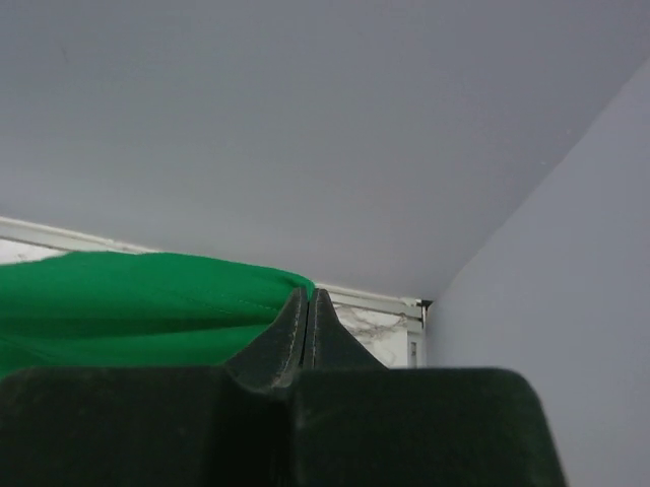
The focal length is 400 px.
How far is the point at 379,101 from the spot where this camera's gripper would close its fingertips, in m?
0.320

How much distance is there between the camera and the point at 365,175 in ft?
1.625

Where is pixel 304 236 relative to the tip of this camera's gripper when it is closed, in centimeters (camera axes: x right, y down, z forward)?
(-3.0, -3.3, 45.3)

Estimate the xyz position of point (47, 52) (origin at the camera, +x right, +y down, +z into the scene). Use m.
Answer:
(-0.286, -0.197, 0.402)

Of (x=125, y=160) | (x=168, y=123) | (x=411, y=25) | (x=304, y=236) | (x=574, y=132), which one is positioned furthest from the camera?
(x=304, y=236)

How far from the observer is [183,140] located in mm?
477

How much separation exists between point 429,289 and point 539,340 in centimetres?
26.6

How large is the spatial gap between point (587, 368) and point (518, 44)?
30.3 cm

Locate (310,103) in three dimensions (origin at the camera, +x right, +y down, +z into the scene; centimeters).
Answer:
(-1.9, -15.1, 42.4)

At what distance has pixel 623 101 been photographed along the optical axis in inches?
14.79

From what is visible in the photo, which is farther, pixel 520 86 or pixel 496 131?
pixel 496 131

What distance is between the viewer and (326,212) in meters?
0.557

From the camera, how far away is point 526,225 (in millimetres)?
487

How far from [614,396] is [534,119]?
272mm

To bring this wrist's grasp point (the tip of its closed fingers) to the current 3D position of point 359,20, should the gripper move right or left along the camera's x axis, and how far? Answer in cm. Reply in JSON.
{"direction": "right", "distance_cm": 3.4}

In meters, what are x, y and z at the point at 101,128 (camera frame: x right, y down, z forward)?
(-0.271, -0.140, 0.473)

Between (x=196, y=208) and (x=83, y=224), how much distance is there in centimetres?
20.8

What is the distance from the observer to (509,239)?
1.699 feet

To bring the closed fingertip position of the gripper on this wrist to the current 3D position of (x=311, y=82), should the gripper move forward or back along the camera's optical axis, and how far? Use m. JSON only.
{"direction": "forward", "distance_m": 0.255}

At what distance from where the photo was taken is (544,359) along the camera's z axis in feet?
1.363

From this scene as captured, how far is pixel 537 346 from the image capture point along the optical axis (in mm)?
431

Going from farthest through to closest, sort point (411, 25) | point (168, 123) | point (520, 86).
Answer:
point (168, 123) > point (520, 86) > point (411, 25)

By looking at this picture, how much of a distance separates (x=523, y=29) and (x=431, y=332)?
48.8 centimetres

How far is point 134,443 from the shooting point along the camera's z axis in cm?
3.0

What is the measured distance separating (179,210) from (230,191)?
0.316ft

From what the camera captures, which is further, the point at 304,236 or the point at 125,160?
the point at 304,236
